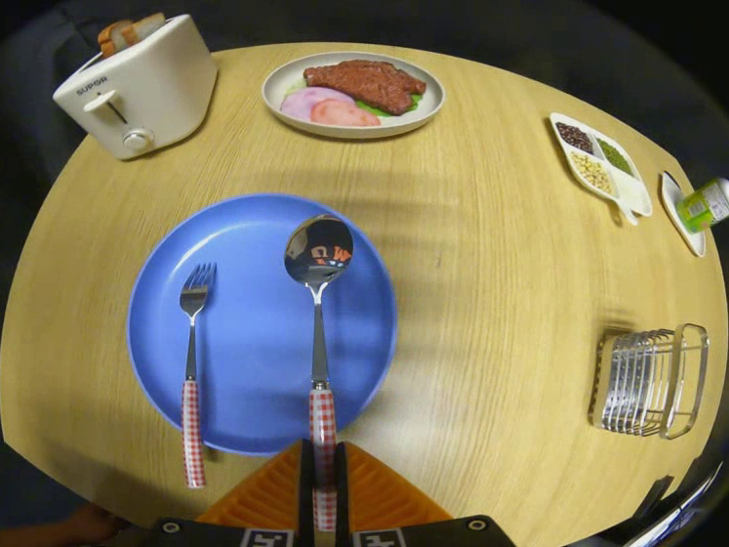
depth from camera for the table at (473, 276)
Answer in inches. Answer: ~10.1 inches
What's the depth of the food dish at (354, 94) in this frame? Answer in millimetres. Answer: ~312 millimetres
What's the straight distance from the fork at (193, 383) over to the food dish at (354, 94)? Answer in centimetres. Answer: ~36.3 centimetres
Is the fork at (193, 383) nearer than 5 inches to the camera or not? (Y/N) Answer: N
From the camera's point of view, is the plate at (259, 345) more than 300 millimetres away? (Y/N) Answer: N
